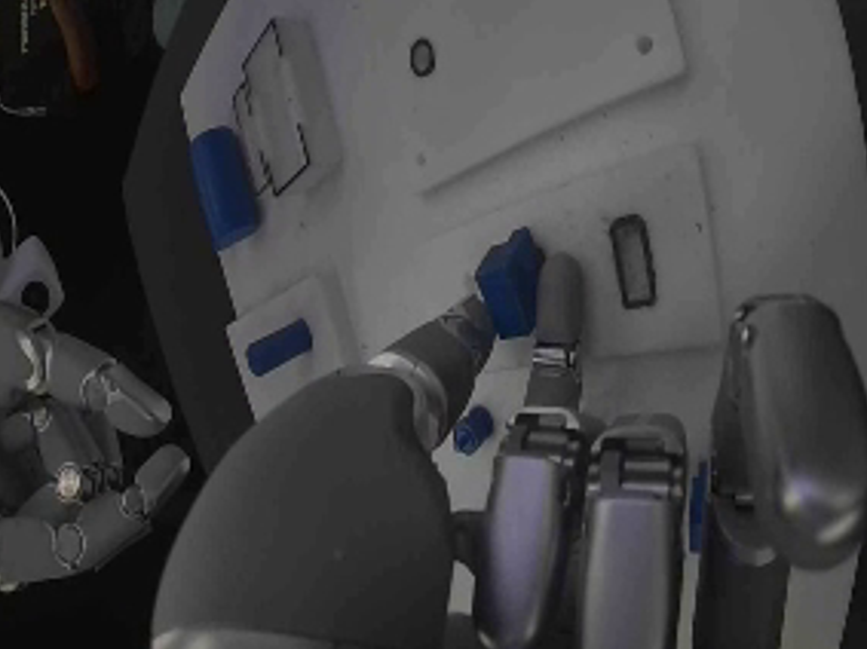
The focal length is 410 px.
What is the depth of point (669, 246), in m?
0.116
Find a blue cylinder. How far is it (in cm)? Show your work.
Position in the image: (228, 206)
Endpoints: (208, 133), (238, 239)
Size in pixels = sqrt((238 - 208)^2 + (239 - 133)^2) = 110 px
True size: about 5.9 cm
Distance = focal length * true size / size in pixels = 410 * 5.9 / 110 = 22.0 cm
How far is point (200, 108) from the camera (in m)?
0.254
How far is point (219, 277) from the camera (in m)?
0.319
